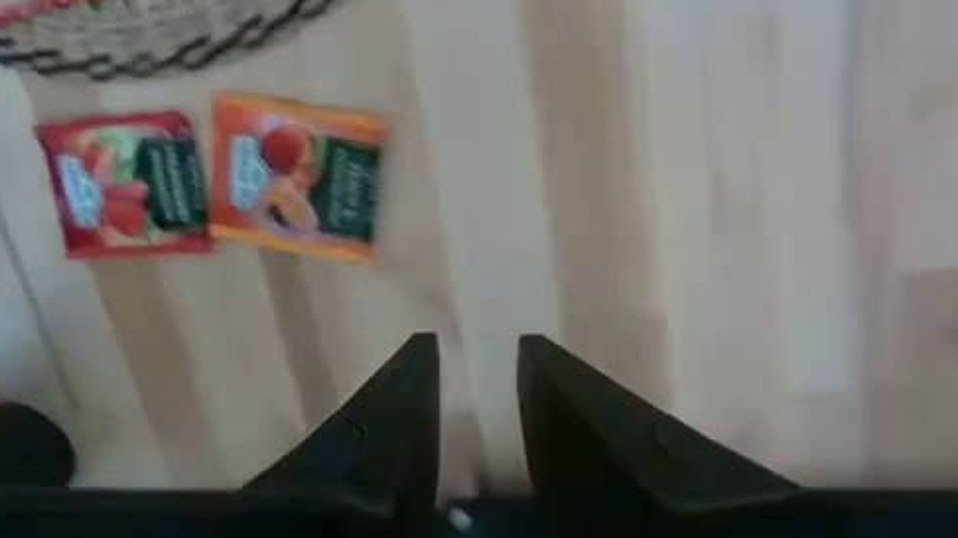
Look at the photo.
Checking alignment with the red sachet at 125,184: does the arm go left or right? In the photo, the red sachet at 125,184 is found to the left of the gripper.
Report the depth value at the red sachet at 125,184. Round it. The distance between the lens and the red sachet at 125,184 is 11 inches.
